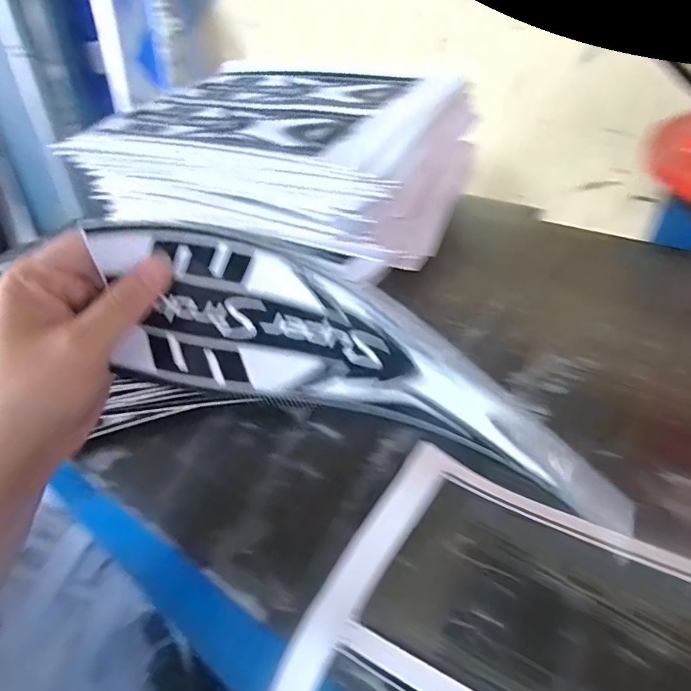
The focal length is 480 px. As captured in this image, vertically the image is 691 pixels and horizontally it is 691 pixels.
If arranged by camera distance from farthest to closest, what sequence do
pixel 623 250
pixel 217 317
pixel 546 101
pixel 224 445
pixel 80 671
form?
pixel 546 101 > pixel 80 671 > pixel 623 250 > pixel 224 445 > pixel 217 317

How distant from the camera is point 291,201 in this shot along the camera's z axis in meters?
0.38

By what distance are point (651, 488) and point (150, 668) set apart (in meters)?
0.65

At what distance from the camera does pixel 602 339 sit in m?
0.36

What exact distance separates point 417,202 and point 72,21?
1.61 meters

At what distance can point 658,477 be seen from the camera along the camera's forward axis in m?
0.28

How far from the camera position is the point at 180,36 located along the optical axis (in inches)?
47.14

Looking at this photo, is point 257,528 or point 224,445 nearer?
point 257,528

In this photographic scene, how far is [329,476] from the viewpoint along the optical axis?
30.1cm

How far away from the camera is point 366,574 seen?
24.9cm

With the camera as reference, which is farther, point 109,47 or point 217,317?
point 109,47

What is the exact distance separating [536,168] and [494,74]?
0.622ft

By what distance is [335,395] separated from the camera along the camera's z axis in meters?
0.25

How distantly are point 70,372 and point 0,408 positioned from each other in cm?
3.3

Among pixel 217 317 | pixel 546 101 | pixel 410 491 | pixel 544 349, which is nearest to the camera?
pixel 217 317

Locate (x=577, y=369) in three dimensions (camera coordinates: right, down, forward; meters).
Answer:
(0.166, 0.017, 0.343)

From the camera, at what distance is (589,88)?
0.81m

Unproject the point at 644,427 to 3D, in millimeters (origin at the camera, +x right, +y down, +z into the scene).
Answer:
(189, 52, 304)

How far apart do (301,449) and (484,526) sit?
123mm

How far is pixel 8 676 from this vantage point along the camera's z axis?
0.51 m

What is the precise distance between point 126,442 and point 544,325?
1.068ft

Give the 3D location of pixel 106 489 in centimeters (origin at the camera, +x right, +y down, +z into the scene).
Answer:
(-15.5, 9.4, 31.1)

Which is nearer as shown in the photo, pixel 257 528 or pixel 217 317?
pixel 217 317
